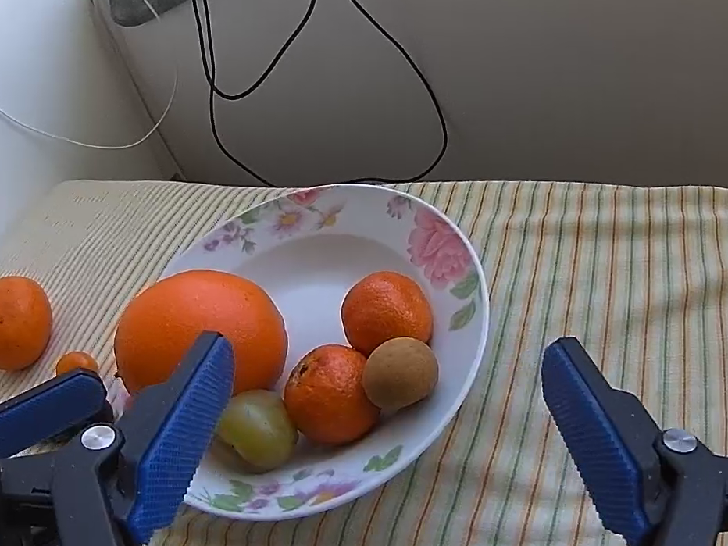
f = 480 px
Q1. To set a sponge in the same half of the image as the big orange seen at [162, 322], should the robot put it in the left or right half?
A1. left

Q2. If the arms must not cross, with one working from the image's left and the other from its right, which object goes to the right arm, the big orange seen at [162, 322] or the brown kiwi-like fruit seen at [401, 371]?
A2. the brown kiwi-like fruit

